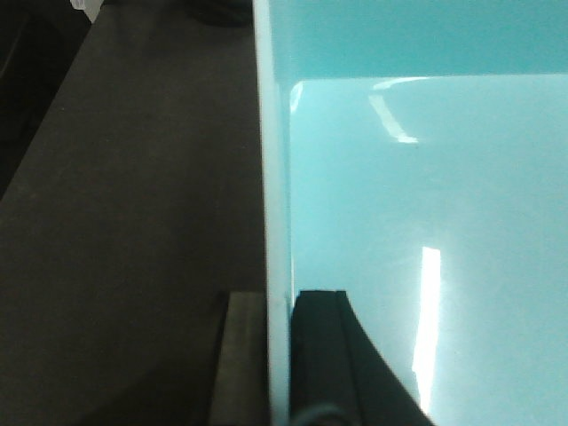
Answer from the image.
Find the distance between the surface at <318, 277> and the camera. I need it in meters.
About 0.197 m
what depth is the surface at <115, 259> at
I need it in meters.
About 0.478 m
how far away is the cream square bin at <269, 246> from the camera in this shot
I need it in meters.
I don't see any cream square bin in this image.
